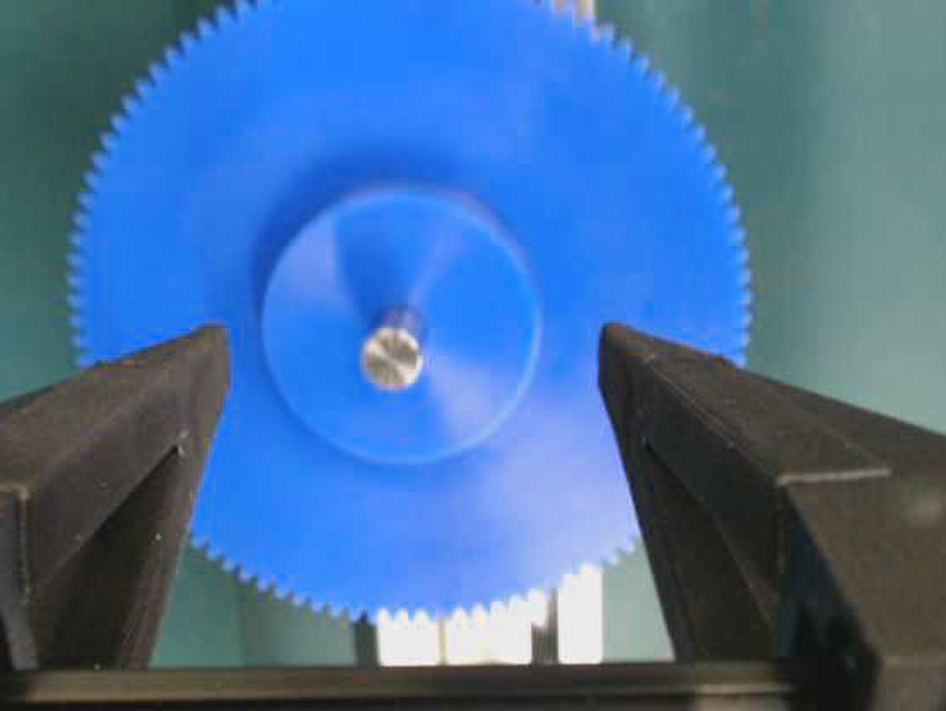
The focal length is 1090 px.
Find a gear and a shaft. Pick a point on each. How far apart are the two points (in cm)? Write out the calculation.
Gear: pixel (427, 111), depth ≈ 22.8 cm
Shaft: pixel (395, 356), depth ≈ 21.6 cm
Gap in the image plane ≈ 5.1 cm
Depth gap = 22.8 - 21.6 = 1.2 cm
Straight-line distance = √(gap in the image plane² + depth gap²) = √(5.1² + 1.2²) = 5.2 cm
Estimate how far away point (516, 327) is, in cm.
23.3
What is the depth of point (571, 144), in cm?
22.8
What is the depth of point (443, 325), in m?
0.232
